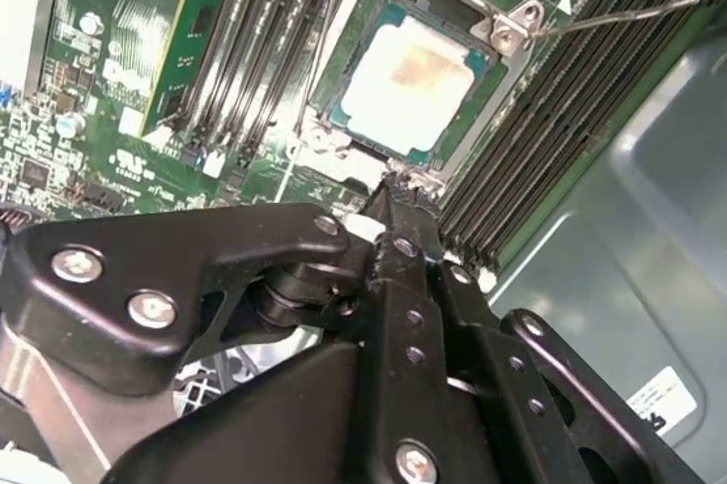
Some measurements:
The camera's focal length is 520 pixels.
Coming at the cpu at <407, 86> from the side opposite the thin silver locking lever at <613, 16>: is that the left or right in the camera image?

Left.

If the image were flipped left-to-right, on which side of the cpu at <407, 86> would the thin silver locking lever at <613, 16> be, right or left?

Left.

